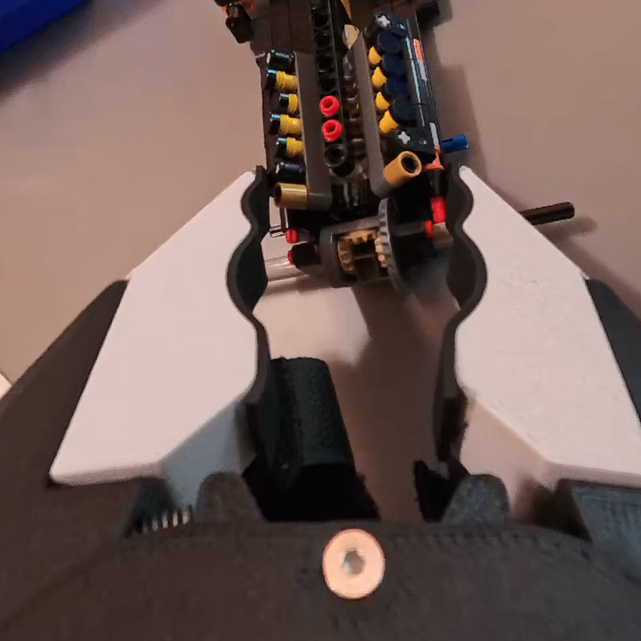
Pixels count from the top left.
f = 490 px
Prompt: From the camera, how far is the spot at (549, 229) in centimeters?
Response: 14.2 cm

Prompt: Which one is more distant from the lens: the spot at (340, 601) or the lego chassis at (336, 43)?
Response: The lego chassis at (336, 43)

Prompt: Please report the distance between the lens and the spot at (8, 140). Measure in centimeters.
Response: 24.2 cm

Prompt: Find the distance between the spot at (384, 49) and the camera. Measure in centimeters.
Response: 13.1 cm

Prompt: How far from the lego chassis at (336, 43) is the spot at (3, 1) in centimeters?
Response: 17.5 cm

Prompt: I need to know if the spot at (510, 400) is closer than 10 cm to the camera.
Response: Yes

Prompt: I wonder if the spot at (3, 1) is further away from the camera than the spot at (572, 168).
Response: Yes

